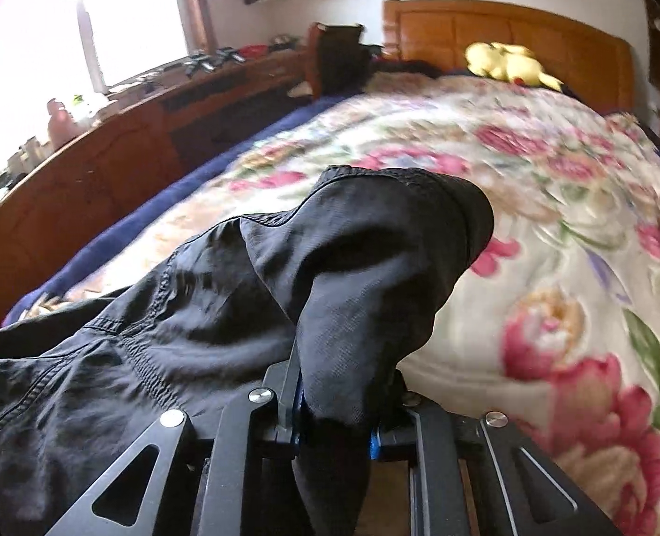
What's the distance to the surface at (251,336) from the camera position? 0.169m, roughly.
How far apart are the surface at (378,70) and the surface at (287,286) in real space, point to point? It's about 1.444m.
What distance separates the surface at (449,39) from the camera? 1.116m from the camera.
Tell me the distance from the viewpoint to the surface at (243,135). 1.215m or so.
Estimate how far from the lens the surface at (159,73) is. 1.080m from the camera.
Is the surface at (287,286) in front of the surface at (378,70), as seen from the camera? yep
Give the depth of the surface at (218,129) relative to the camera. I'd say 1.094m.
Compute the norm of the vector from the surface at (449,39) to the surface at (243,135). Around 1.186m, point to point.
